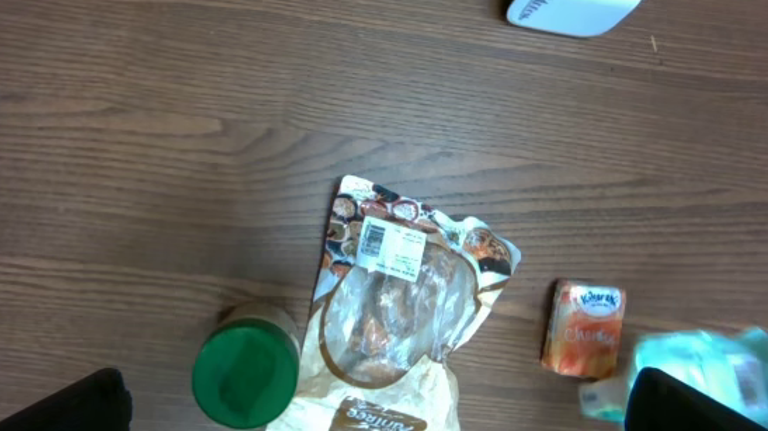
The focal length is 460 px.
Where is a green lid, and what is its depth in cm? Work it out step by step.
Location: (247, 360)
Endpoints: (201, 351), (290, 396)
Size in pixels = sqrt((290 - 201)**2 + (396 - 351)**2) = 100 px
Actual size ~ 6.2 cm
Distance from the camera = focal length * actual size / size in pixels = 460 * 6.2 / 100 = 28.5 cm
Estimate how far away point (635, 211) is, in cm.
39.7
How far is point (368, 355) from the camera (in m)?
0.35
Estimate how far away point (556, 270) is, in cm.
39.2
